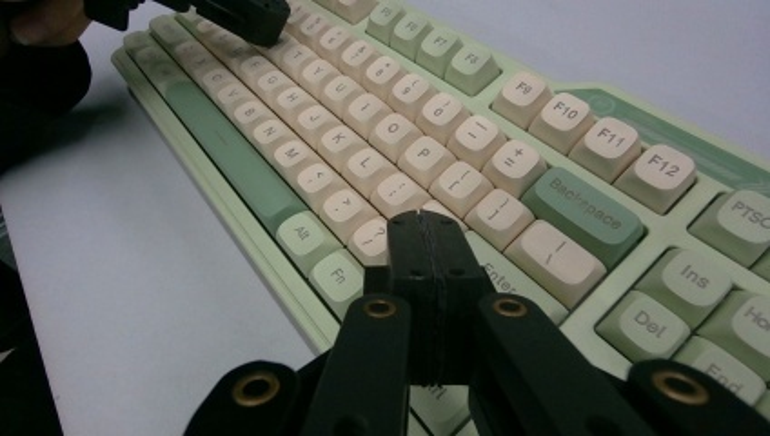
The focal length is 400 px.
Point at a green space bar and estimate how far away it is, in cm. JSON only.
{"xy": [260, 186], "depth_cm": 16.4}
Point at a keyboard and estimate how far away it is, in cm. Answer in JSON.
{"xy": [367, 122], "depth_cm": 17.0}
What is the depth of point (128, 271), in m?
0.186
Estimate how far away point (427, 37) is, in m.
0.181
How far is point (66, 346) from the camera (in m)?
0.171
